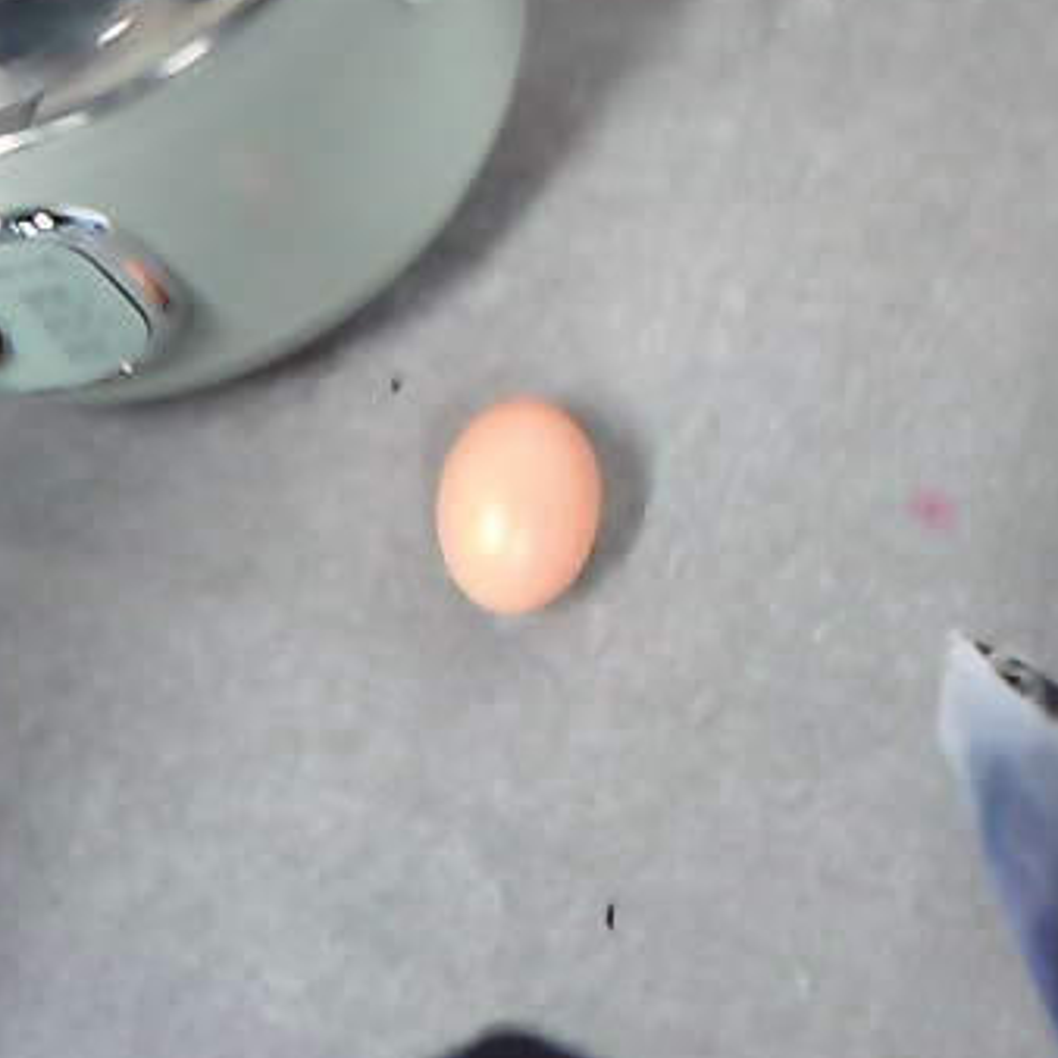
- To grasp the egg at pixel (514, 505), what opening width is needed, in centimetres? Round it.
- About 4 cm, judging by the image.
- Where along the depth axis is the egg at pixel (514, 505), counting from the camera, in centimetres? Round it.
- The camera is 36 cm from the egg at pixel (514, 505).
